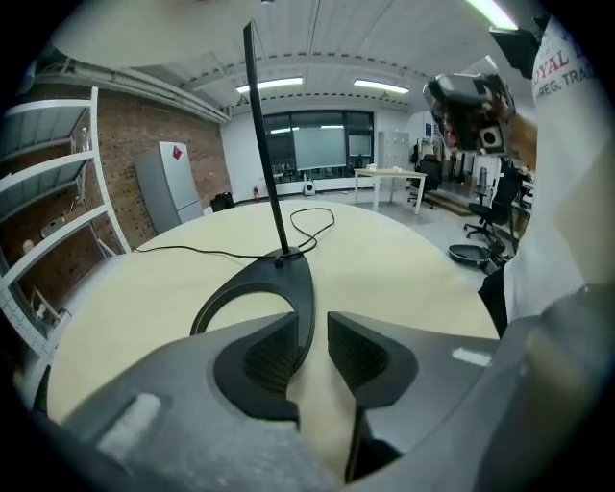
Find the depth of the spot at [243, 129].
Around 11.0 ft.
Find the depth of the spot at [394, 250].
Around 0.9 ft.
In this picture, how far from the camera is the spot at [427, 256]?
Around 0.8 ft.
Roughly how far is the spot at [427, 256] from the spot at [176, 263] in the actual scene?
Around 1.8 ft.
The spot at [426, 134] — depth?
Around 12.0 ft.
How far off is the spot at [279, 118] from whoever took this picture?
Around 11.4 ft.
the depth at the spot at [372, 179]?
Around 14.1 ft.
Estimate the distance between the camera and the spot at [176, 263].
Around 0.9 ft.
